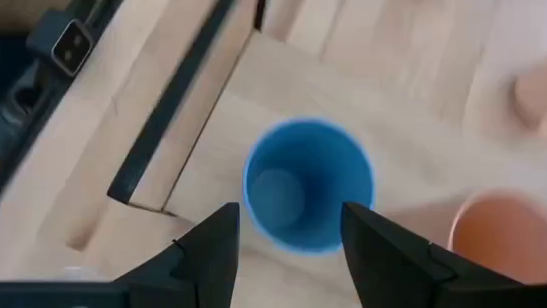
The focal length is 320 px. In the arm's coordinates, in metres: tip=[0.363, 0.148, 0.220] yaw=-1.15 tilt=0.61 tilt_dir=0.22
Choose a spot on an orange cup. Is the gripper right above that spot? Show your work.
Orange cup: at (493, 224)
Spot straight below the gripper: (239, 229)
Error right in the image ≈ 0.159 m
Error up in the image ≈ 0.000 m
Image right, in the arm's axes = (cos(yaw), sin(yaw)) = (cos(-1.15), sin(-1.15)) = (0.408, -0.913)
Image up, in the arm's axes = (-sin(yaw), cos(yaw)) = (0.913, 0.408)
Move = error right × image right + error up × image up = 0.159 × (0.408, -0.913) + 0.000 × (0.913, 0.408) = (0.065, -0.145) m
Goal = tip + move = (0.363, 0.148) + (0.065, -0.145) = (0.428, 0.003) m
Length of the move = √(0.065² + (-0.145)²) = 0.159 m
Lined up (within 0.02 m)? 0.159 ≥ 0.02, so no
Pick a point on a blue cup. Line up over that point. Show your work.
Blue cup: at (307, 168)
Spot straight below the gripper: (239, 229)
Error right in the image ≈ 0.051 m
Error up in the image ≈ 0.048 m
Image right, in the arm's axes = (cos(yaw), sin(yaw)) = (cos(-1.15), sin(-1.15)) = (0.408, -0.913)
Image up, in the arm's axes = (-sin(yaw), cos(yaw)) = (0.913, 0.408)
Move = error right × image right + error up × image up = 0.051 × (0.408, -0.913) + 0.048 × (0.913, 0.408) = (0.065, -0.027) m
Goal = tip + move = (0.363, 0.148) + (0.065, -0.027) = (0.428, 0.121) m
Length of the move = √(0.065² + (-0.027)²) = 0.070 m
Lined up before moving (within 0.02 m)? 0.070 ≥ 0.02, so no
